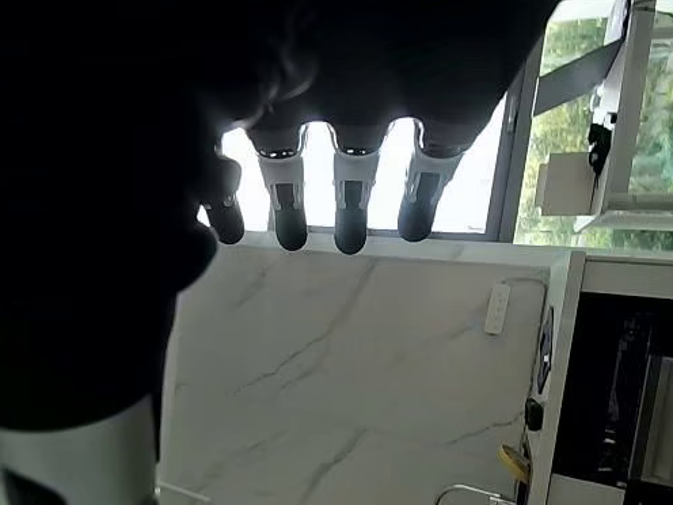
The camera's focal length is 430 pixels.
farther one between pixel (333, 467) and pixel (238, 102)	pixel (333, 467)
farther one between pixel (456, 416) and pixel (661, 209)	pixel (456, 416)
farther one between pixel (11, 437) and pixel (525, 346)	pixel (525, 346)
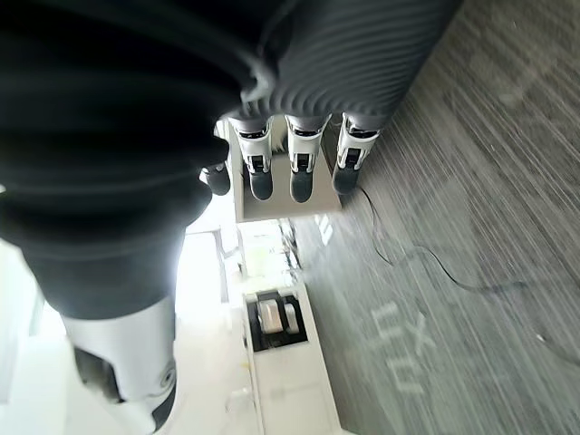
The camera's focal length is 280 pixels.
farther one between pixel (546, 269) and pixel (374, 289)	pixel (374, 289)
farther one between pixel (420, 132) and pixel (540, 413)	pixel (420, 132)
farther one between pixel (510, 236) and pixel (70, 188)	pixel (510, 236)
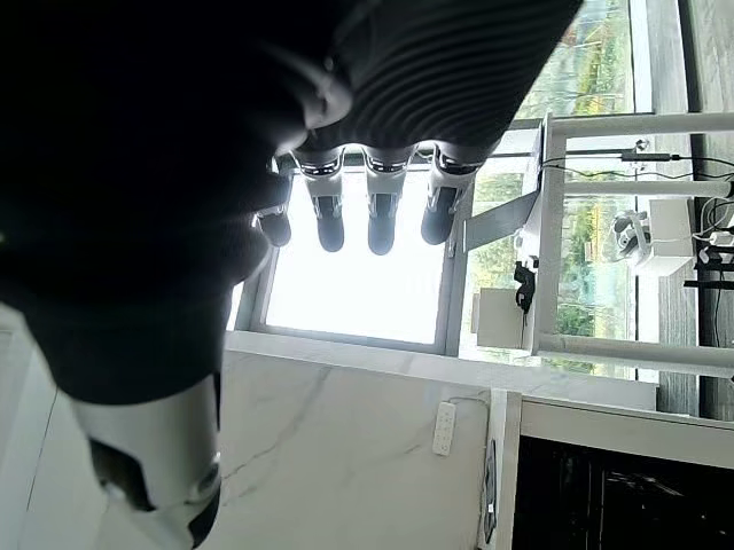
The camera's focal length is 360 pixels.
farther one between pixel (413, 371) and pixel (489, 508)	pixel (413, 371)
farther one between pixel (356, 41) and pixel (574, 288)	pixel (574, 288)
farther one between pixel (309, 100) and pixel (512, 114)	pixel (512, 114)
